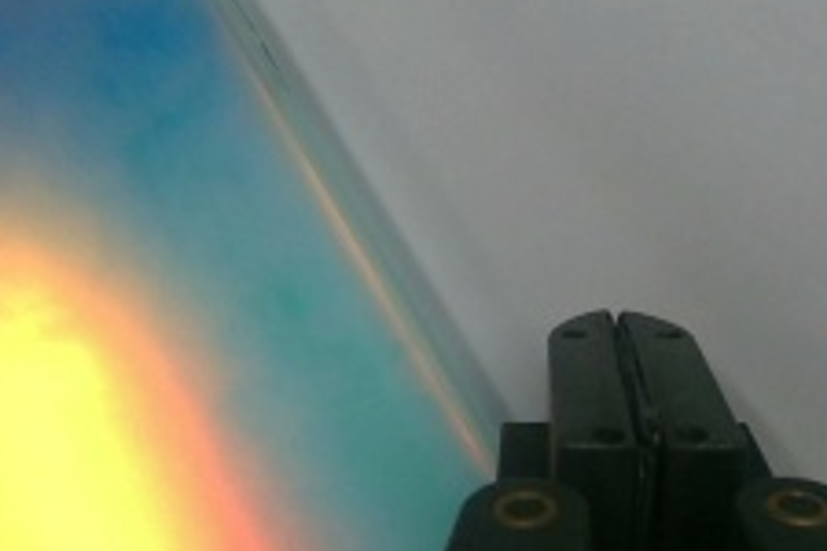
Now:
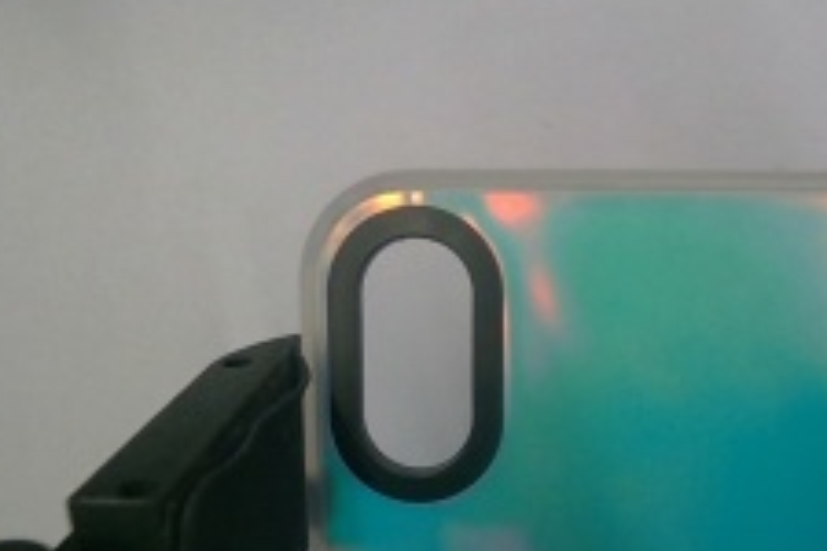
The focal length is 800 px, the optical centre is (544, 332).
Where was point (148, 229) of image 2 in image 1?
out of view
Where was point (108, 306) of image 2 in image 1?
out of view
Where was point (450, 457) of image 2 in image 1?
moved
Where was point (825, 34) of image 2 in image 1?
out of view
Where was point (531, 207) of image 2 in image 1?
moved
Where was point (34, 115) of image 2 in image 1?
out of view
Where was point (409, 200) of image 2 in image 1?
moved
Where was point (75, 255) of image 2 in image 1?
out of view
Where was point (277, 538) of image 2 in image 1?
on the gripper
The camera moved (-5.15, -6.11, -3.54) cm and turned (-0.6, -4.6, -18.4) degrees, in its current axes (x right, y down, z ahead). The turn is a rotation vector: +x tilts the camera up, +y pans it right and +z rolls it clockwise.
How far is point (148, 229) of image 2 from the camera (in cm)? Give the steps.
In image 1: out of view, so can't triangulate
Depth by eye ~ 17.0 cm
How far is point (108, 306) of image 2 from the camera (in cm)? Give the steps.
In image 1: out of view, so can't triangulate
Depth by eye ~ 16.4 cm
